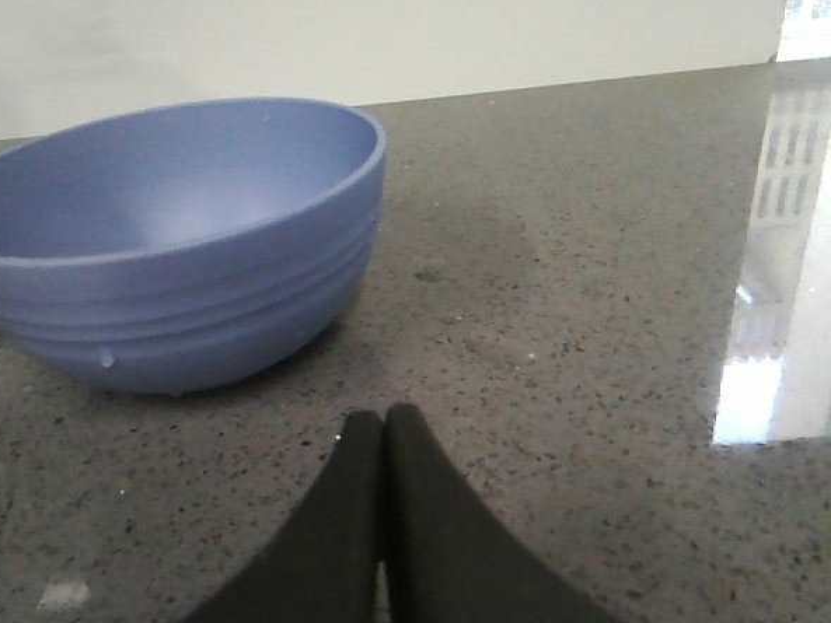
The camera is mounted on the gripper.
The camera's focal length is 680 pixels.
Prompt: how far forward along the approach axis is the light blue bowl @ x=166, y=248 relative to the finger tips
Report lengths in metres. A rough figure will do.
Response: 0.06 metres

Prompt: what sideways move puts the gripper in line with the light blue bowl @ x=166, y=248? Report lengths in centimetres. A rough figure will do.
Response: left by 5 centimetres

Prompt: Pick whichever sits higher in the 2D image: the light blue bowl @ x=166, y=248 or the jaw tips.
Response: the light blue bowl @ x=166, y=248

